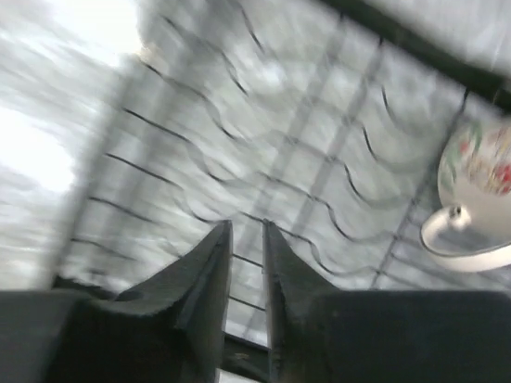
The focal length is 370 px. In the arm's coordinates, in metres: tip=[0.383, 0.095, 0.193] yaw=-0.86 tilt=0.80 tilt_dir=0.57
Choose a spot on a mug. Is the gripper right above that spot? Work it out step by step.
Mug: pixel (494, 163)
Where the gripper would land: (226, 188)
Error right in the image ≈ 0.193 m
Error up in the image ≈ 0.024 m
Image right, in the arm's axes = (cos(yaw), sin(yaw)) = (cos(-0.86), sin(-0.86)) = (0.652, -0.758)
Image up, in the arm's axes = (-sin(yaw), cos(yaw)) = (0.758, 0.652)
Move = error right × image right + error up × image up = 0.193 × (0.652, -0.758) + 0.024 × (0.758, 0.652) = (0.144, -0.131) m
Target = tip + move = (0.383, 0.095) + (0.144, -0.131) = (0.527, -0.036) m
Length of the move = √(0.144² + (-0.131)²) = 0.195 m
Lined up (within 0.02 m)? 0.195 ≥ 0.02, so no
